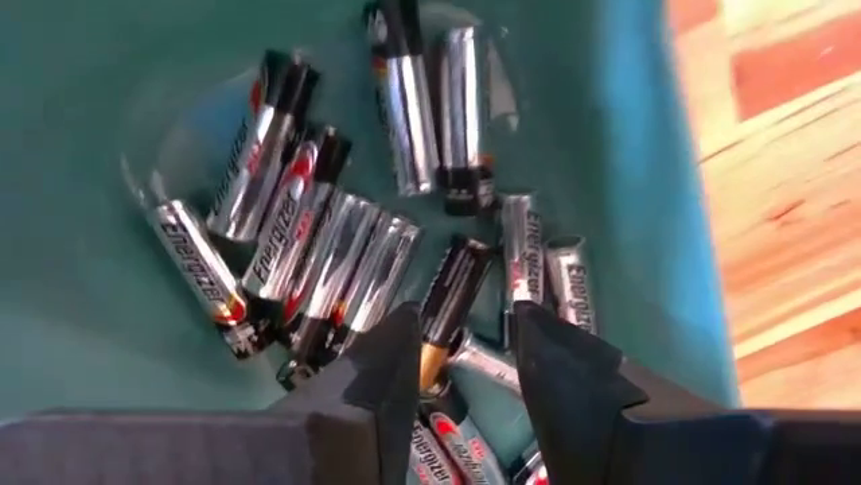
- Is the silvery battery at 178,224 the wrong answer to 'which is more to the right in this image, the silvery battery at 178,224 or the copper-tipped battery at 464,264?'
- Yes
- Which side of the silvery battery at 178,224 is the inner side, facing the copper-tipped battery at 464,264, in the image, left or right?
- Right
